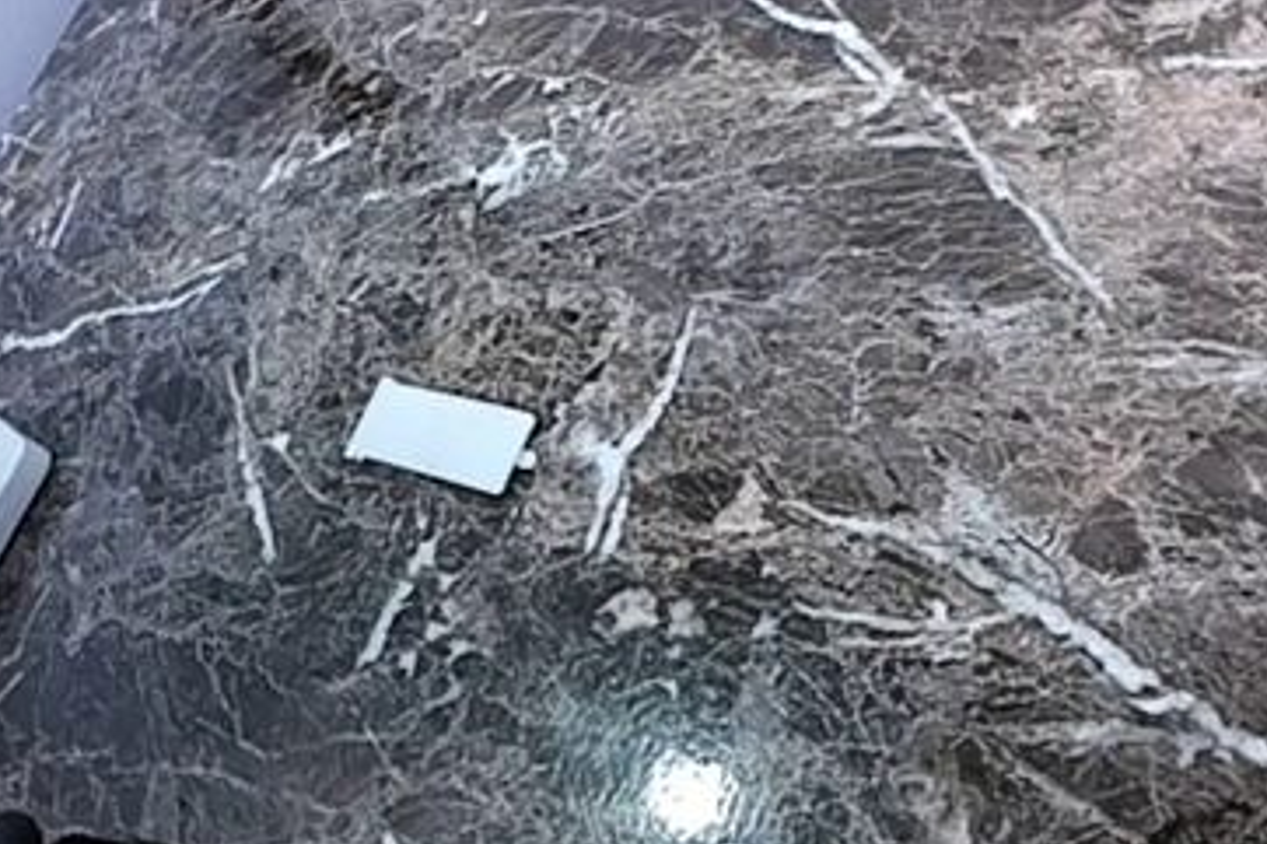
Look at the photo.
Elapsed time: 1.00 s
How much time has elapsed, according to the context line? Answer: 1.00 s
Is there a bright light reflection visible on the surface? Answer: Yes, a bright reflection shows near the bottom of the photo.
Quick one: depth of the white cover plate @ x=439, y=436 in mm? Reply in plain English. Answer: Estimated at 333 millimetres.
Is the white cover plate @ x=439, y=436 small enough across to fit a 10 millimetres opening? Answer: no
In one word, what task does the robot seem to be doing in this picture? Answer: Grasping
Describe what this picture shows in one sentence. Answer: A small flat white piece with a little tab lies on a dark brown-grey marbled surface with white veins, with a bright light reflection near the bottom and parts of pale objects at the left edge.
